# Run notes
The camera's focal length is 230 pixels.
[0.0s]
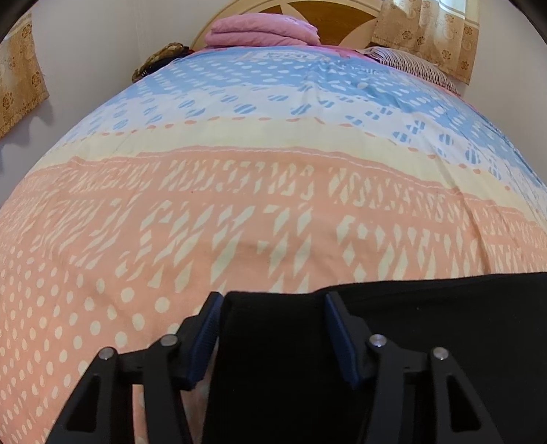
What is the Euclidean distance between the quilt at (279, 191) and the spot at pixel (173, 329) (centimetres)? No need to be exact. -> approx 12 centimeters
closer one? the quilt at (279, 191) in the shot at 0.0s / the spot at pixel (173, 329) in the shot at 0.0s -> The spot at pixel (173, 329) in the shot at 0.0s is closer to the camera.
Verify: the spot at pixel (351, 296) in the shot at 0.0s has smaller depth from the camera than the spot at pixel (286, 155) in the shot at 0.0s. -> yes
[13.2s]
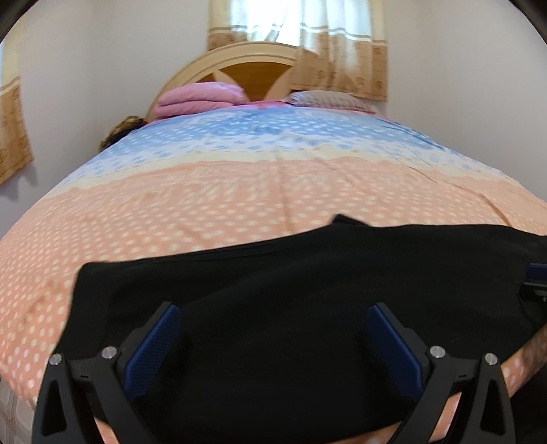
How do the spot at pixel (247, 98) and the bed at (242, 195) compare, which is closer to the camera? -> The bed at (242, 195) is nearer.
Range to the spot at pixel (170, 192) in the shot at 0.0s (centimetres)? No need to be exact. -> Looks like 17 centimeters.
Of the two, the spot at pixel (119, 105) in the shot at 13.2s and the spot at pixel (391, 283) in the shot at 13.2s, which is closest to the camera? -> That's the spot at pixel (391, 283) in the shot at 13.2s.
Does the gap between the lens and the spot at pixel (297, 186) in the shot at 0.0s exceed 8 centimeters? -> yes
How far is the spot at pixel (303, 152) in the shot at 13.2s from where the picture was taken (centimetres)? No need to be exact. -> Looks like 45 centimeters.
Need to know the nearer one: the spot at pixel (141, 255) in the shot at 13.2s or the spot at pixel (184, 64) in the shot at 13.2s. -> I'd say the spot at pixel (141, 255) in the shot at 13.2s.
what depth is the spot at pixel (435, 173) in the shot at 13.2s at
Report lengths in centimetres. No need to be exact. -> Somewhere near 39 centimeters.
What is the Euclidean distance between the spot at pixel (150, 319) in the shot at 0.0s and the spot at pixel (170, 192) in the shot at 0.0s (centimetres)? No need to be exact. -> roughly 10 centimeters
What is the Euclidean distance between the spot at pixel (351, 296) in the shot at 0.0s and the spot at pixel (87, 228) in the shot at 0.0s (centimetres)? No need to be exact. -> Approximately 21 centimeters.
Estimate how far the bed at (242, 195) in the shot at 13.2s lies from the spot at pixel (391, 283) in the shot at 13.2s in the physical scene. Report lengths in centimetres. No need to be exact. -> Roughly 21 centimeters.
